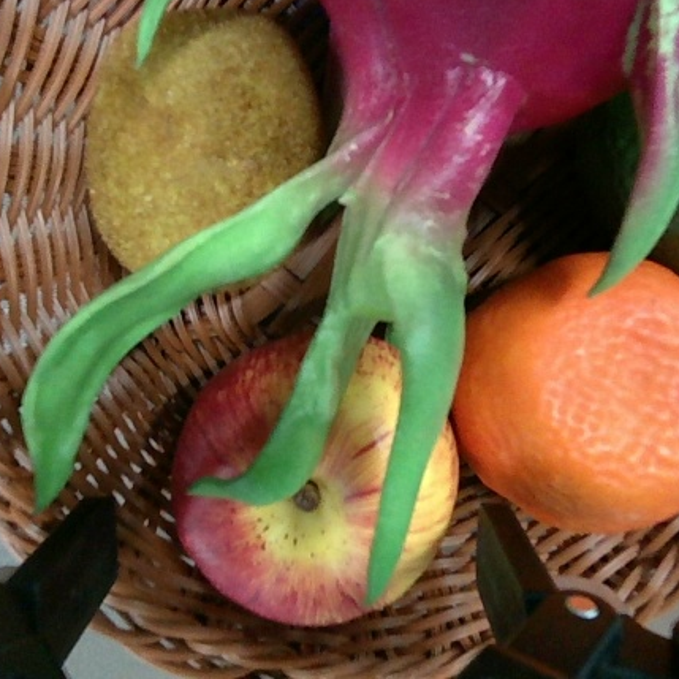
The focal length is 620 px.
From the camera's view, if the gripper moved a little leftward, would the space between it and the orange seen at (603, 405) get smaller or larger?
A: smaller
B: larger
B

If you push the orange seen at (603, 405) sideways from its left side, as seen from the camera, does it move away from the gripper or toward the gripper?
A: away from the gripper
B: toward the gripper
A

